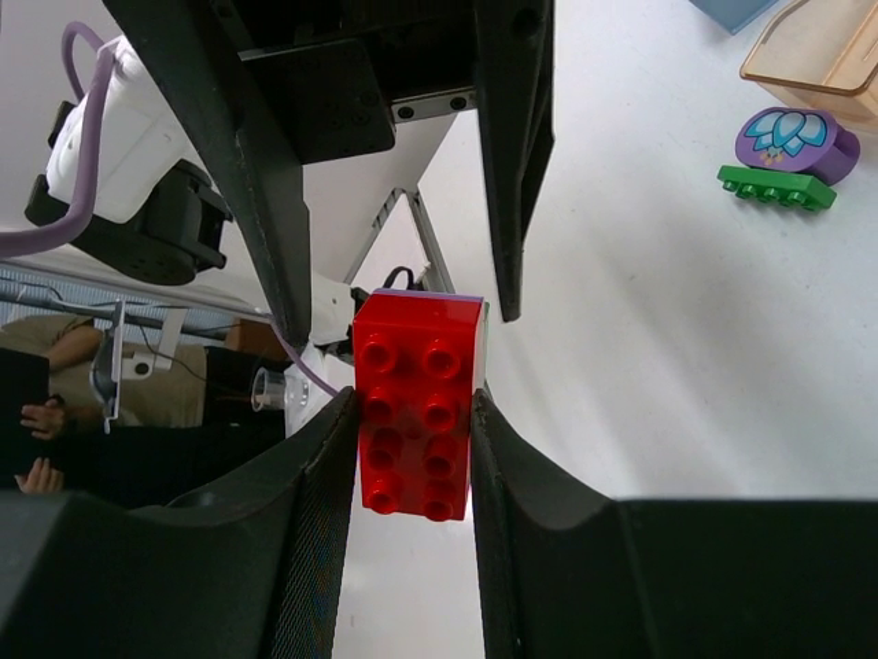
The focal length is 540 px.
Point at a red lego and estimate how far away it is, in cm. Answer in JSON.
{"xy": [419, 356], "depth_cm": 13.7}
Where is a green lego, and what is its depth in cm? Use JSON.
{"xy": [793, 191], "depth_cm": 32.5}
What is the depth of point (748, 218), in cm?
37.6
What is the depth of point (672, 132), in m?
0.45
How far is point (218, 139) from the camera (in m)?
0.15
